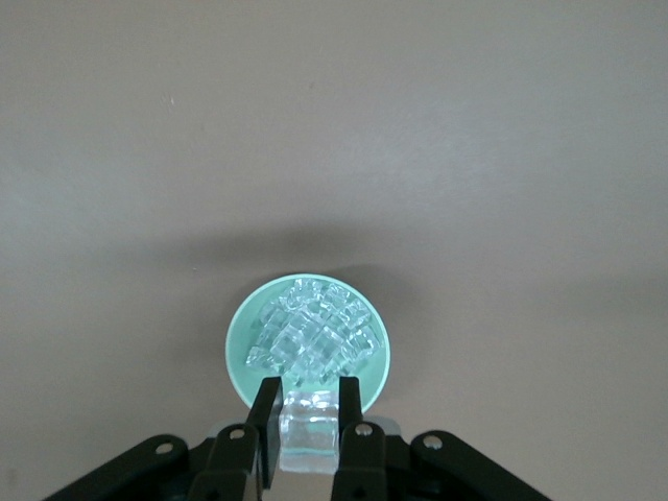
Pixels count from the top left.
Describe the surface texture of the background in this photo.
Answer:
Smooth and plain, with a slight sheen
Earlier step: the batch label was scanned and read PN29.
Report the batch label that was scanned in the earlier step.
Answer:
The scanned batch label was PN29.
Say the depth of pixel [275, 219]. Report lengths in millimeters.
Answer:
365 millimeters.
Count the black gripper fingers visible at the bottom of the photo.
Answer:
There are two black gripper fingers.
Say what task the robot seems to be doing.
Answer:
It seems to be moving a clear container at a bowl of clear cubes, perhaps to scoop or pour them.
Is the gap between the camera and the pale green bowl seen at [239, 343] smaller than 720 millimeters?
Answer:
Yes.
